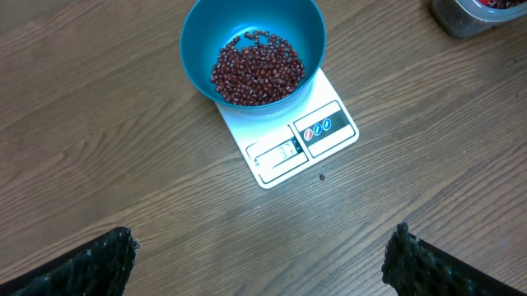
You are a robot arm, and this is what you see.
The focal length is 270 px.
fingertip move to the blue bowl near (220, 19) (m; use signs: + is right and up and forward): [-0.06, 0.07, 0.32]
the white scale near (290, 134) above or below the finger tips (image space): above
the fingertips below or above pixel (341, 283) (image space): above
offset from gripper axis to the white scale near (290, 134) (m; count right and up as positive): [0.03, -0.07]
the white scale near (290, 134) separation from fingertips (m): 0.27
